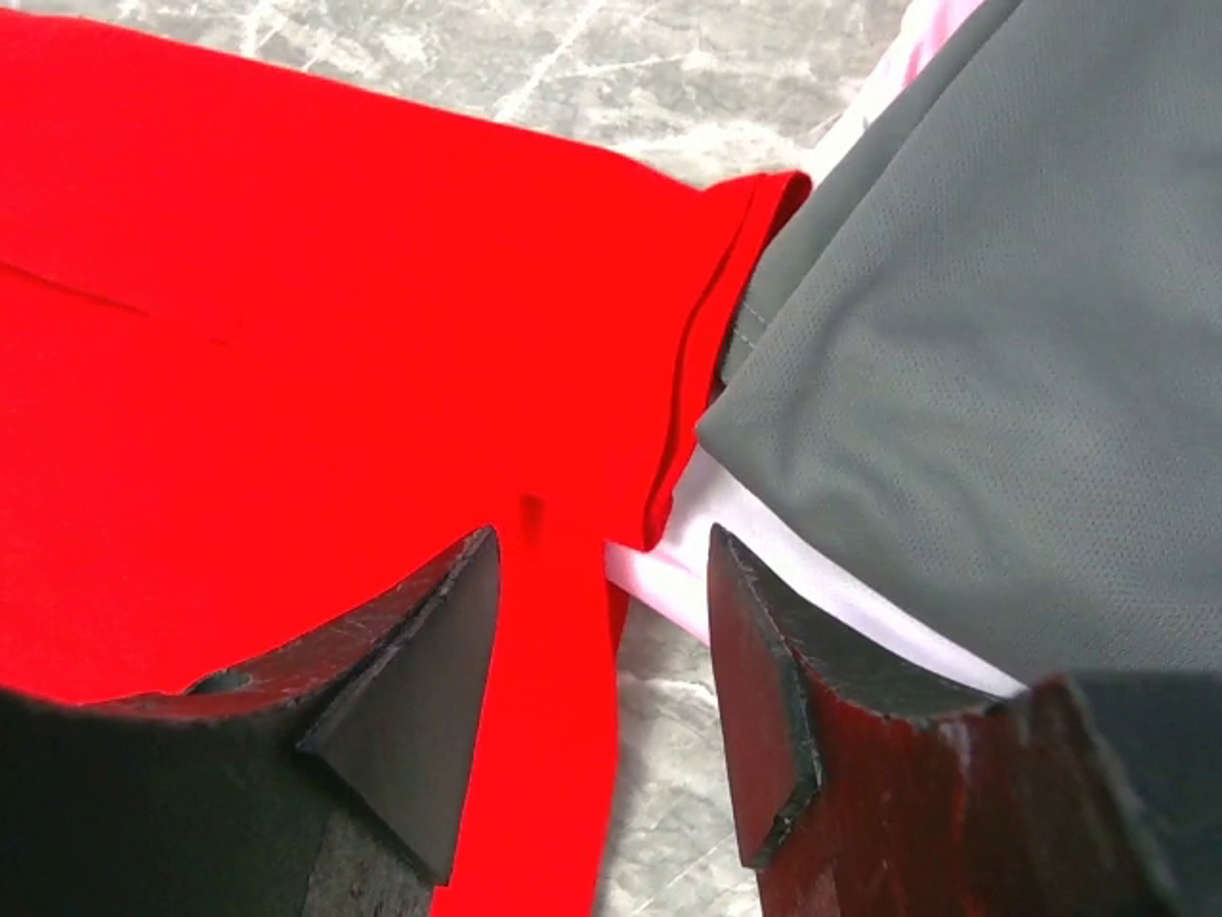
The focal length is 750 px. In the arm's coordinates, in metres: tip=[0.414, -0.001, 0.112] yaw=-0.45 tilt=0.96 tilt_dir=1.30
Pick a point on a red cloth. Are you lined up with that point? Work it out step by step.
Red cloth: at (329, 329)
Where the gripper would land if lowered vertically: (653, 536)
Offset right in the picture ~ -0.131 m
Offset up in the picture ~ 0.071 m
Picture right, in the arm's axes = (cos(yaw), sin(yaw)) = (cos(-0.45), sin(-0.45)) = (0.900, -0.435)
Picture up, in the arm's axes = (-sin(yaw), cos(yaw)) = (0.435, 0.900)
Move = offset right * picture right + offset up * picture up = -0.131 * (0.900, -0.435) + 0.071 * (0.435, 0.900) = (-0.087, 0.121) m
Goal = tip + move = (0.414, -0.001) + (-0.087, 0.121) = (0.327, 0.120) m
Distance to move = sqrt((-0.087)**2 + 0.121**2) = 0.149 m
Lined up (within 0.02 m)? 0.149 >= 0.02, so no
